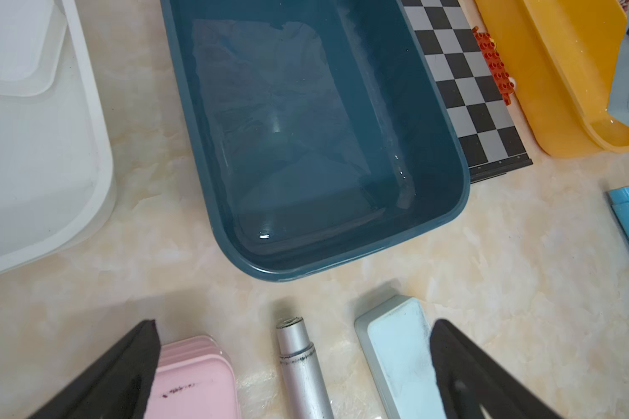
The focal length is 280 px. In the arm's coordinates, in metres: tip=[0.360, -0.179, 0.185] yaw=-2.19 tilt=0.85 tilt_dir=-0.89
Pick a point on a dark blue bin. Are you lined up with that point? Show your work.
Dark blue bin: pixel (331, 166)
Where the gripper would land if lowered vertically: (240, 304)
Gap right in the image ≈ 0.090 m
Gap up in the image ≈ 0.128 m
Image right, in the arm's axes = (cos(yaw), sin(yaw)) = (cos(-2.19), sin(-2.19)) = (-0.580, -0.814)
Image up, in the arm's axes = (-sin(yaw), cos(yaw)) = (0.814, -0.580)
Move = gap right × image right + gap up × image up = 0.090 × (-0.580, -0.814) + 0.128 × (0.814, -0.580) = (0.052, -0.147) m
Goal = tip + move = (0.360, -0.179) + (0.052, -0.147) = (0.412, -0.326) m
Length of the move = √(0.052² + (-0.147)²) = 0.156 m
Lined up (within 0.02 m)? 0.156 ≥ 0.02, so no
